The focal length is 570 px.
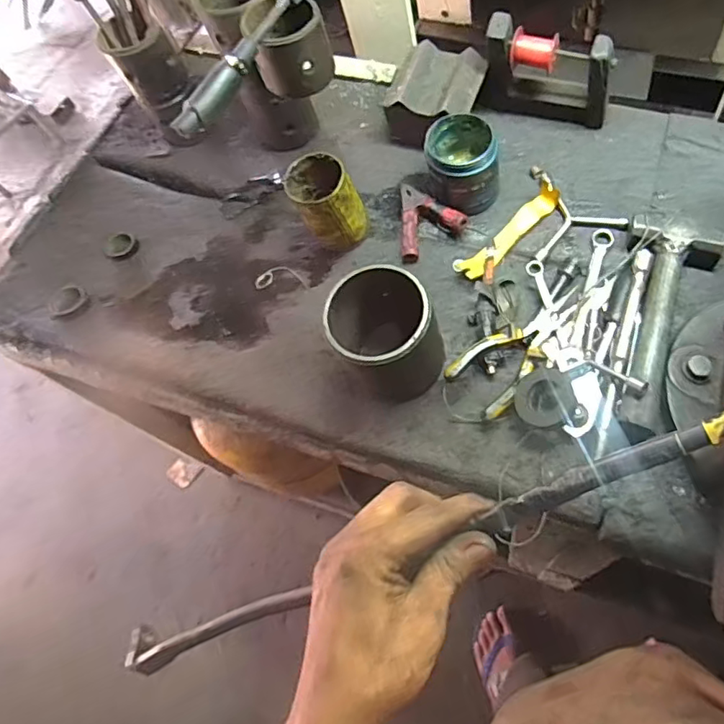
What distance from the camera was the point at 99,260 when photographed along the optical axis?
0.880 metres

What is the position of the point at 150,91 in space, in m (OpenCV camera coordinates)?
(-0.282, -0.379, 0.802)

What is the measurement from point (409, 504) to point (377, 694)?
0.317 feet

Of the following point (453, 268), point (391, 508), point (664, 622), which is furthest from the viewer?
point (664, 622)

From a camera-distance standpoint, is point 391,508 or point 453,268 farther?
point 453,268

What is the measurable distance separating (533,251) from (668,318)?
7.38 inches

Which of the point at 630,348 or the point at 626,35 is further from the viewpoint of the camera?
the point at 626,35

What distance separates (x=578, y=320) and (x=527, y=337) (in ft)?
0.213

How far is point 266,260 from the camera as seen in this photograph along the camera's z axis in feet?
2.608

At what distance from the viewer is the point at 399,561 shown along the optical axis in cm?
33.6

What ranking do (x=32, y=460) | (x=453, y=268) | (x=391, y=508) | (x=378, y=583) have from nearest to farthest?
1. (x=378, y=583)
2. (x=391, y=508)
3. (x=453, y=268)
4. (x=32, y=460)

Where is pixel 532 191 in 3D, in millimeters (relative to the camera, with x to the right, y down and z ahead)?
(241, -240, 738)

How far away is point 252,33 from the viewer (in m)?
0.618

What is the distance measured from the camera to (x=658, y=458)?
28.7 centimetres

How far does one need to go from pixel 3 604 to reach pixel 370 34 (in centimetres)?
156.5

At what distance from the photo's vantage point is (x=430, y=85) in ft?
2.495

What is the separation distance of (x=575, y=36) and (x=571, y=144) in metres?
0.915

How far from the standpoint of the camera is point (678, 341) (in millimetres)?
584

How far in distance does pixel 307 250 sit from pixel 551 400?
38.8 cm

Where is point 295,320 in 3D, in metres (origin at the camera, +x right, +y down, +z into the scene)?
(-0.076, -0.060, 0.757)

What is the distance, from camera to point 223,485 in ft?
5.414

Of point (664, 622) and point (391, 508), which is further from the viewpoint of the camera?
point (664, 622)

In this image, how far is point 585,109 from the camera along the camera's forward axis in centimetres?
70.7
